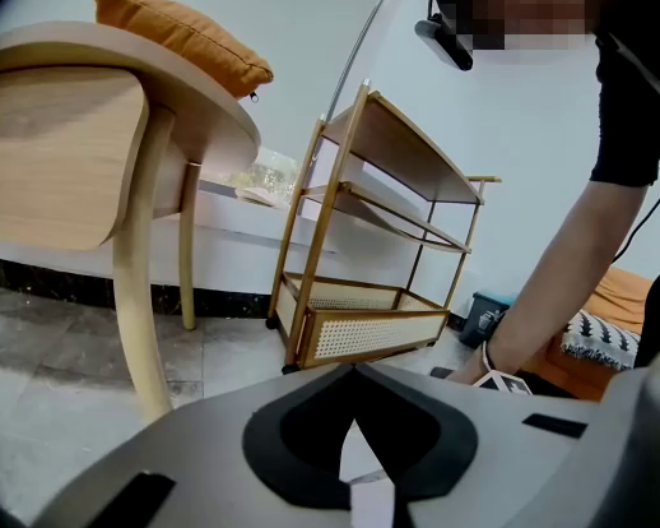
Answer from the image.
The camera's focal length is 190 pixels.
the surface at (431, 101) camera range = 0.779m
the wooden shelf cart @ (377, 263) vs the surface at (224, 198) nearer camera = The surface at (224, 198)
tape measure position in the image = Tape measure not visible
